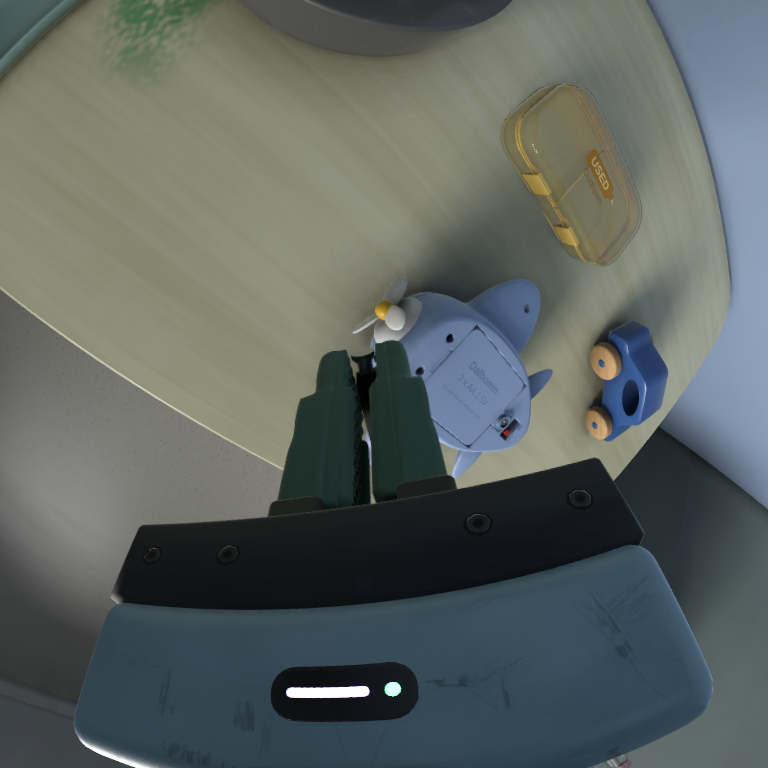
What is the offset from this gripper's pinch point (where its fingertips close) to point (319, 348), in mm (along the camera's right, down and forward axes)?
(-32, -18, 76)

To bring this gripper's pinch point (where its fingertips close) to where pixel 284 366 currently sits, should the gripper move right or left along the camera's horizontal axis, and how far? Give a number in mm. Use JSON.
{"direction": "left", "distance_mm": 52}

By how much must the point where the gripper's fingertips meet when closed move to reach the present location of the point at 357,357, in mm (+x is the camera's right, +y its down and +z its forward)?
(-4, -7, -10)

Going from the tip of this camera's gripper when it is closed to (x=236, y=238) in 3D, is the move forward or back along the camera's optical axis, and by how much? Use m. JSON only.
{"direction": "forward", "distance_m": 0.030}

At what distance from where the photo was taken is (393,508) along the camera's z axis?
6.5 cm

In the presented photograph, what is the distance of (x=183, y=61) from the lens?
12.9cm

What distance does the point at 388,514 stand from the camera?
0.211ft

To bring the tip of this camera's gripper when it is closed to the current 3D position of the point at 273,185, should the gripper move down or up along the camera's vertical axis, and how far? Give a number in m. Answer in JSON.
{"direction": "up", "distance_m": 0.098}

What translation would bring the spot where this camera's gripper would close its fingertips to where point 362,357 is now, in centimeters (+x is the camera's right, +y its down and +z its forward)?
(-0.2, -0.7, -1.0)

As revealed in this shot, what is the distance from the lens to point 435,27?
0.125 meters

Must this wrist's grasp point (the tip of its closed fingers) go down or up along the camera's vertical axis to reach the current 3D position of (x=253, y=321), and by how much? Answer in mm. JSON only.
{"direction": "up", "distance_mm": 32}

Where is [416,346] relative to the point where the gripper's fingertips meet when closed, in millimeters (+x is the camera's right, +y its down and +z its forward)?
(22, -15, 34)

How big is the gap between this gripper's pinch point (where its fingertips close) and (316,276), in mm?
85

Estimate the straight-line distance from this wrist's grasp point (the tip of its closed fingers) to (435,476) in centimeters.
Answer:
7.6

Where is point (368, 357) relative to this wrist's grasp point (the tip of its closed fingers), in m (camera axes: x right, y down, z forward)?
(0.000, -0.007, -0.009)

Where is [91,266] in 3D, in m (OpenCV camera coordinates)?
(-0.151, -0.061, 0.158)

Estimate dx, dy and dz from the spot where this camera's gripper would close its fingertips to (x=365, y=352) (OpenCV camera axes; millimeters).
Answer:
(-1, -9, -8)

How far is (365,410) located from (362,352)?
0.024m
